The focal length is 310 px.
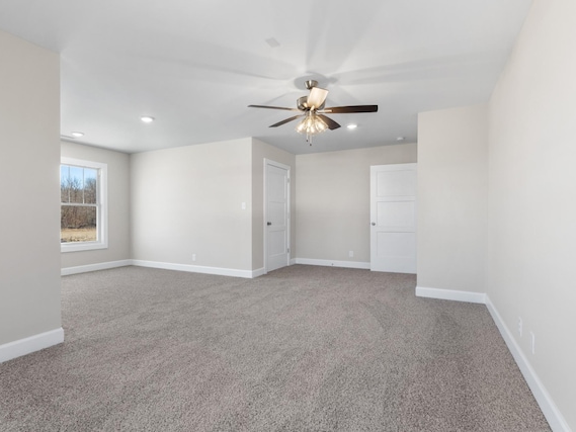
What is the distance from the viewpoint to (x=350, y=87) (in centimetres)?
324

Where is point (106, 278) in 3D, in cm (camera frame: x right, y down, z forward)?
(-309, 107, 509)

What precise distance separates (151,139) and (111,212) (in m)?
1.98

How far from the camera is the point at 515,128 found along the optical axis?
240cm

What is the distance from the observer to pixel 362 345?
2.53m

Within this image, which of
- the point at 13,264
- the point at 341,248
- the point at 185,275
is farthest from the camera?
the point at 341,248

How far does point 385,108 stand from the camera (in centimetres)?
387

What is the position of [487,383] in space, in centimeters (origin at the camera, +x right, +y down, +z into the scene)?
(126, 106, 198)

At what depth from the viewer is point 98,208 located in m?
5.99

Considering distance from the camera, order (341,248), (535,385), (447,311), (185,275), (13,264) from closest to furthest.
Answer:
1. (535,385)
2. (13,264)
3. (447,311)
4. (185,275)
5. (341,248)

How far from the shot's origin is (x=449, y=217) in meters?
3.86

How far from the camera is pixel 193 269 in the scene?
5.76 meters

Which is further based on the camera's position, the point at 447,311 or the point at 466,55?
the point at 447,311

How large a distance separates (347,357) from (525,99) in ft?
7.24

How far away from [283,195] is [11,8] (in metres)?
4.77

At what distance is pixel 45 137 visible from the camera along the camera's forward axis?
8.03 ft

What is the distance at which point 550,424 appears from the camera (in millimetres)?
1597

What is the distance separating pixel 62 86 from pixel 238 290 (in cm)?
317

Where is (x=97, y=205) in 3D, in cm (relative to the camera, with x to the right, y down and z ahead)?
(-381, -20, 598)

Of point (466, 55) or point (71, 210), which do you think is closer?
point (466, 55)

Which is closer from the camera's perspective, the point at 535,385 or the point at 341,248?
the point at 535,385

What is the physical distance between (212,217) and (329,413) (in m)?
4.39

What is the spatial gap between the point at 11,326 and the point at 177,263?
3715 millimetres
